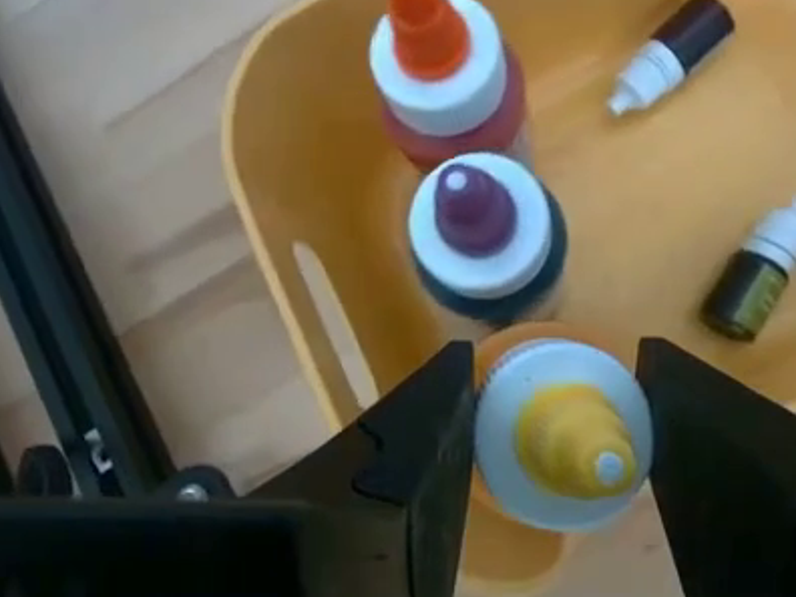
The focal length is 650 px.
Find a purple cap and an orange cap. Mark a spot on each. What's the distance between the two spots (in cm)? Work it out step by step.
Purple cap: at (481, 230), depth ≈ 11.4 cm
Orange cap: at (429, 57), depth ≈ 12.2 cm
Gap in the image plane ≈ 3.4 cm
Depth gap = 12.2 − 11.4 = 0.8 cm
Straight-line distance = √(gap in the image plane² + depth gap²) = √(3.4² + 0.8²) = 3.5 cm
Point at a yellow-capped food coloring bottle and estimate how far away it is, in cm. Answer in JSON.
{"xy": [561, 433], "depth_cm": 8.2}
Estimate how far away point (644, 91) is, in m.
0.211
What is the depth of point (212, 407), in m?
0.219
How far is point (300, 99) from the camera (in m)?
0.175
